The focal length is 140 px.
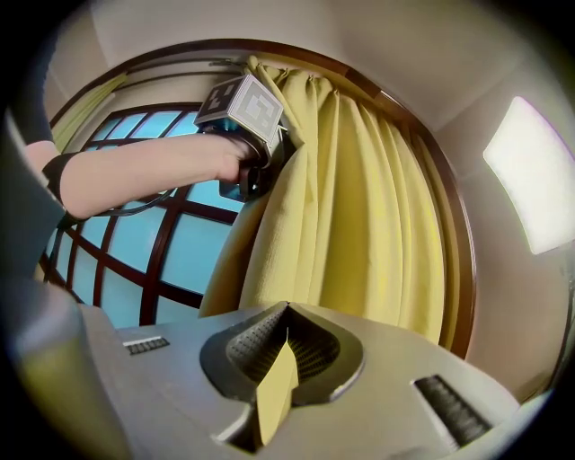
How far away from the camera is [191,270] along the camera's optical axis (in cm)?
33.5

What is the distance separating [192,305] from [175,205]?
1.020ft

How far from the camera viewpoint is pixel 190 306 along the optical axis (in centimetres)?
30.2

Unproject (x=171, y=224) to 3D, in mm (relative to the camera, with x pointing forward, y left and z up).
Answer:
(342, 370, 20)

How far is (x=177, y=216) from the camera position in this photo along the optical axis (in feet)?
1.16

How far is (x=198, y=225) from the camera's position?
1.199 ft

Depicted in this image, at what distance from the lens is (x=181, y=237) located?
0.35 meters

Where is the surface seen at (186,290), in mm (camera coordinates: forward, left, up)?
(310, 293, -171)

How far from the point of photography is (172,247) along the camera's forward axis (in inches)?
13.03

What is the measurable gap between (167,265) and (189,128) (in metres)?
0.62

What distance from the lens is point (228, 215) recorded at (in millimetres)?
390

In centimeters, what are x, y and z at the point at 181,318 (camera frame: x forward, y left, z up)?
(28.9, 31.3, -25.6)

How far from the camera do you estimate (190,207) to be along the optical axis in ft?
1.21

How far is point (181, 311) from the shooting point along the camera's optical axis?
293 mm
